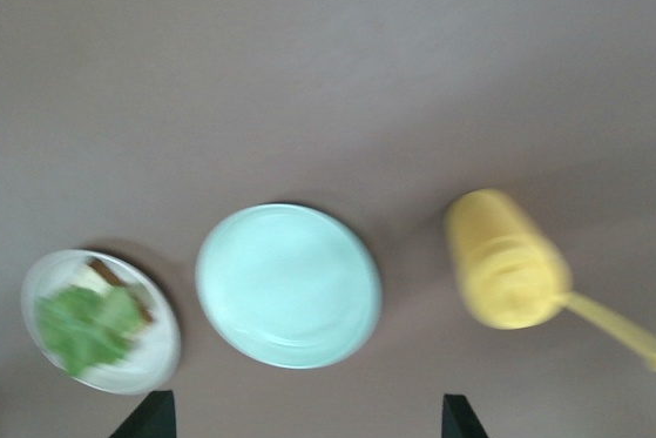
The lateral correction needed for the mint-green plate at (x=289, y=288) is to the left.
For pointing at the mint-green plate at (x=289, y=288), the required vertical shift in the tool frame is down.
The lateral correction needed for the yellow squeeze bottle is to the right.
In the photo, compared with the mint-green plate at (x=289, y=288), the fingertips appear lower.
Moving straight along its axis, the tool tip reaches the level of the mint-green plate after 35 cm.
